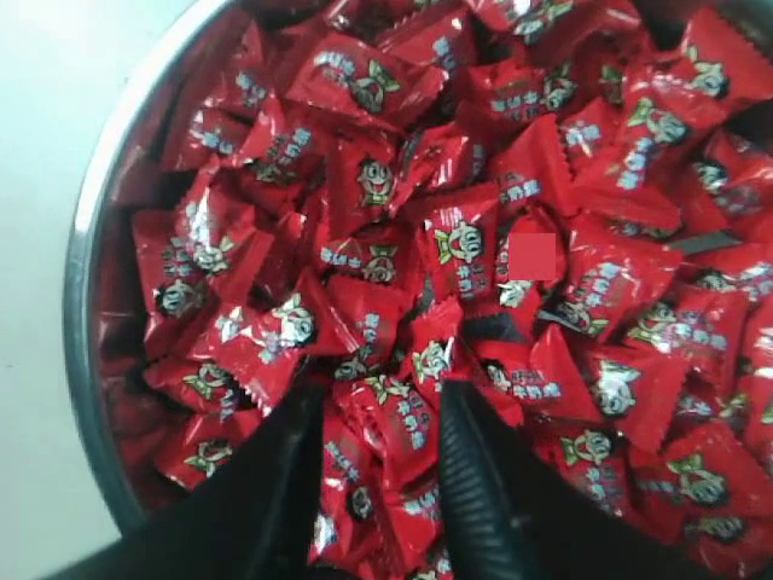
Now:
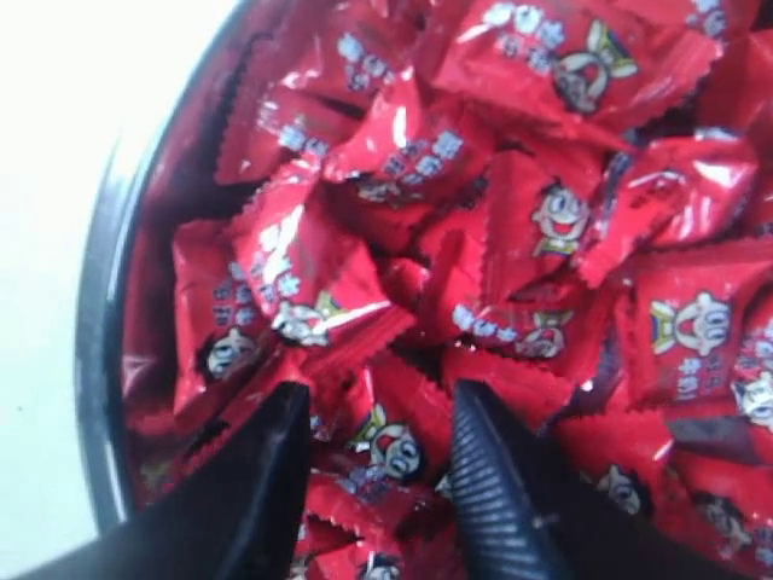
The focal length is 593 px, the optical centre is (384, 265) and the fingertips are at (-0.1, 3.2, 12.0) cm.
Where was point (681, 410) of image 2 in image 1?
[469, 307]
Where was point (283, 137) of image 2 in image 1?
[205, 139]
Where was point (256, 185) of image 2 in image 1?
[188, 174]
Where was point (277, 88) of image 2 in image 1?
[200, 108]
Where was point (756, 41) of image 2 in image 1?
[474, 72]
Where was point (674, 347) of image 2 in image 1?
[451, 258]
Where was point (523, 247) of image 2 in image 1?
[354, 201]
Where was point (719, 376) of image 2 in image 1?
[483, 278]
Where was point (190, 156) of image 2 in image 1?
[144, 153]
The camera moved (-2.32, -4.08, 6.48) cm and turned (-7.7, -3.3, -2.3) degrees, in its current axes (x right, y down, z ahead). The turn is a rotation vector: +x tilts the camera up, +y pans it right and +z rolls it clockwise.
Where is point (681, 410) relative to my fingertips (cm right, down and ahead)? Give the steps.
Match in image 1: (469, 307)
Lens distortion: small
Corrected for the turn = (469, 307) rotated by (7.7, 3.3, 2.3) degrees = (504, 231)
Disparity in y = 231 - 410 = -179 px
Pixels from centre = 231 - 265 = -34 px
Depth = (focal length · move down - pixels from centre · move ahead) / disparity = (593 · (-4.08) - (-34) · 6.48) / (-179) = (-2419.44 - (-220.32)) / (-179) = -2199.12 / (-179) = 12.3 cm
Right of the camera = (x - centre x) · depth / focal length = (681 - 384) · 12.3 / 593 = 6.2 cm
Down from the camera = (y - centre y) · depth / focal length = (410 - 265) · 12.3 / 593 = 3.0 cm
Offset = (right, down, depth) - fingertips = (6.2, 3.0, 12.3) - (-0.1, 3.2, 12.0) = (6.3, -0.2, 0.3) cm
If I closed now, would that point be between the fingertips? no
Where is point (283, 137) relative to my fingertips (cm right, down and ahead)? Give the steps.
Match in image 1: (205, 139)
Lens distortion: small
Corrected for the turn = (205, 139) rotated by (7.7, 3.3, 2.3) degrees = (242, 49)
Disparity in y = 49 - 137 = -88 px
Pixels from centre = 49 - 265 = -216 px
Depth = (focal length · move down - pixels from centre · move ahead) / disparity = (593 · (-4.08) - (-216) · 6.48) / (-88) = (-2419.44 - (-1399.68)) / (-88) = -1019.76 / (-88) = 11.6 cm
Right of the camera = (x - centre x) · depth / focal length = (283 - 384) · 11.6 / 593 = -2.0 cm
Down from the camera = (y - centre y) · depth / focal length = (137 - 265) · 11.6 / 593 = -2.5 cm
Offset = (right, down, depth) - fingertips = (-2.0, -2.5, 11.6) - (-0.1, 3.2, 12.0) = (-1.9, -5.7, -0.4) cm
If I closed now, would that point be between the fingertips? no
